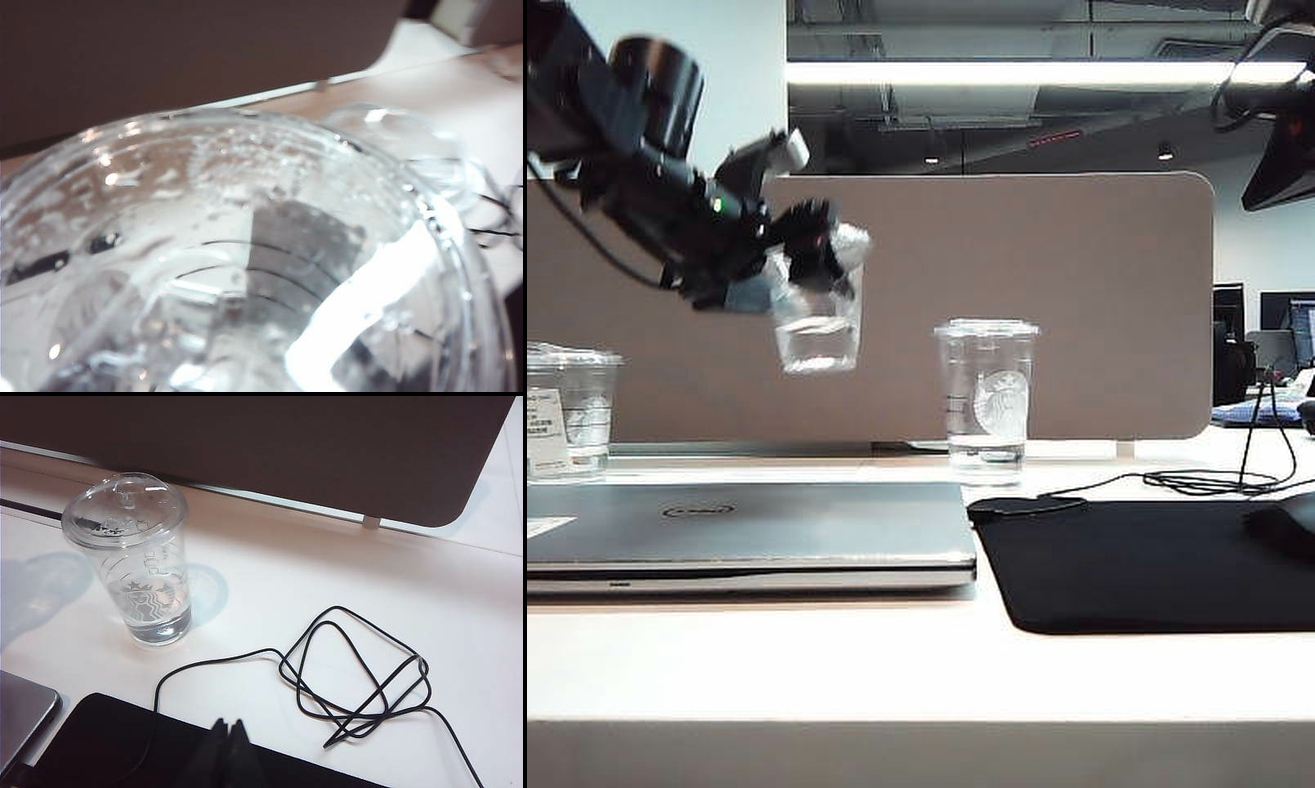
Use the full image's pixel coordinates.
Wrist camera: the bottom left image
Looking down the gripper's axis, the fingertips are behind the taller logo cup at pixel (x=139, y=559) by 0.19 m.
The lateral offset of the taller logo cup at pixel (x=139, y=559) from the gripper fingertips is 0.09 m left.
